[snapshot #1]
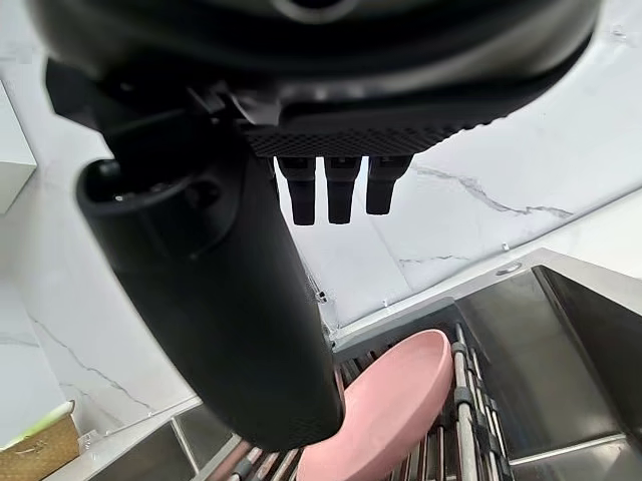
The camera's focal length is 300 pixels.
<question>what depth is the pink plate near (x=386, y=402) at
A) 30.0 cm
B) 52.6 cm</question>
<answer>A</answer>
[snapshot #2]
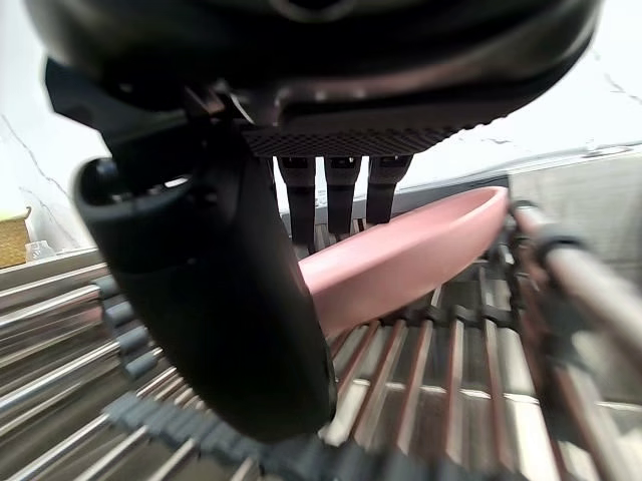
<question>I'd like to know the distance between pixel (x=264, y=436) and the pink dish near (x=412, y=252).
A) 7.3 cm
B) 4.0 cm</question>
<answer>A</answer>
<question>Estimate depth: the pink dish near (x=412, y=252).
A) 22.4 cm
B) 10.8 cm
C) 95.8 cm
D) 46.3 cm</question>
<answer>B</answer>
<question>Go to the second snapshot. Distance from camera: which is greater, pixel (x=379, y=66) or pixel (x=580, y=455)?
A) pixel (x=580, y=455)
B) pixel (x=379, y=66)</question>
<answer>A</answer>
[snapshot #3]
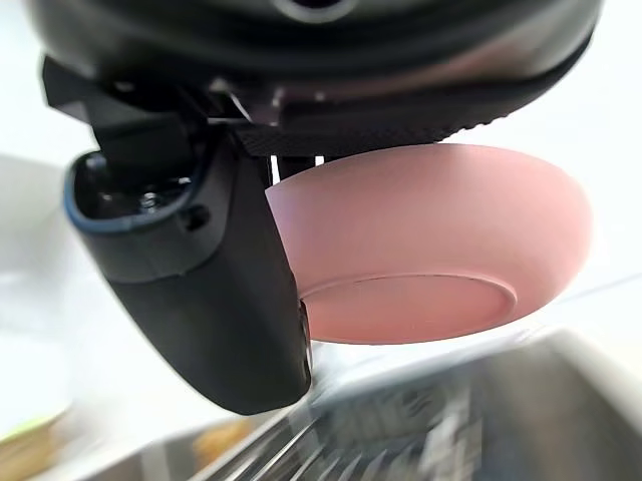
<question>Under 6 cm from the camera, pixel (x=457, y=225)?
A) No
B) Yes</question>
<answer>A</answer>
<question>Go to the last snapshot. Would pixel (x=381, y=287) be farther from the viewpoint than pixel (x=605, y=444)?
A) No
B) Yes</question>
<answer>A</answer>
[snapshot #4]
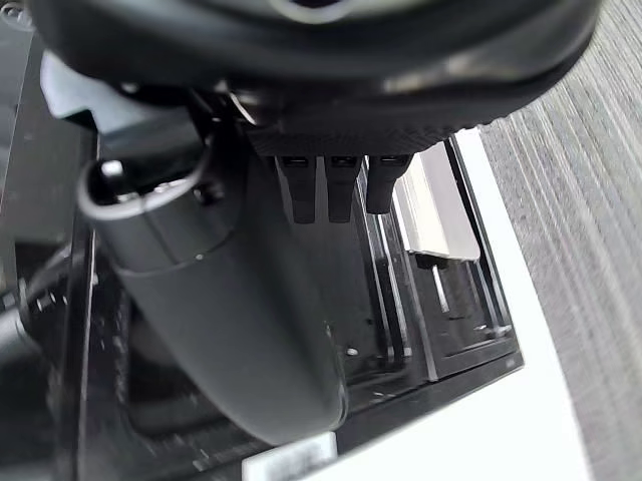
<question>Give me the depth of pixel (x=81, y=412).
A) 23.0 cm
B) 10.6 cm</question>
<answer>B</answer>
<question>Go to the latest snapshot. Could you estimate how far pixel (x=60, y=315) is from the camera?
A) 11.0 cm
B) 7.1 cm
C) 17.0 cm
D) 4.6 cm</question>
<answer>A</answer>
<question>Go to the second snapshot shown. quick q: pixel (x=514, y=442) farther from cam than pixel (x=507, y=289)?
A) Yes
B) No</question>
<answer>B</answer>
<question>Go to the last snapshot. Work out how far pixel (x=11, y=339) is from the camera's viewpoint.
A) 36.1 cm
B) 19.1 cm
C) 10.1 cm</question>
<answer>C</answer>
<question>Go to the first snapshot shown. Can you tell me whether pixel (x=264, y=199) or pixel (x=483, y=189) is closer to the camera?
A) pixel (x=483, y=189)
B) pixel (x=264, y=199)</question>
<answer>B</answer>
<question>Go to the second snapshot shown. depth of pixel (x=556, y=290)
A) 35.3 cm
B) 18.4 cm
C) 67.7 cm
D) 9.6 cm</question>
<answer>D</answer>
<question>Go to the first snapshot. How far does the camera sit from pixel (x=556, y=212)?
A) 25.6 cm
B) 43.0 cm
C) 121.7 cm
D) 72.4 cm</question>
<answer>B</answer>
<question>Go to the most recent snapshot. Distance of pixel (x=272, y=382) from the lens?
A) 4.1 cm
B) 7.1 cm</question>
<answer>B</answer>
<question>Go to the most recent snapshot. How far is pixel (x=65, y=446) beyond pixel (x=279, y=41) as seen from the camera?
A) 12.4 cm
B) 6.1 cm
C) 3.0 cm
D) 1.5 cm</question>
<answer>B</answer>
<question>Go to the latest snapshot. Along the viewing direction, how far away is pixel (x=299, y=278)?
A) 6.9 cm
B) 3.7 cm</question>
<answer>A</answer>
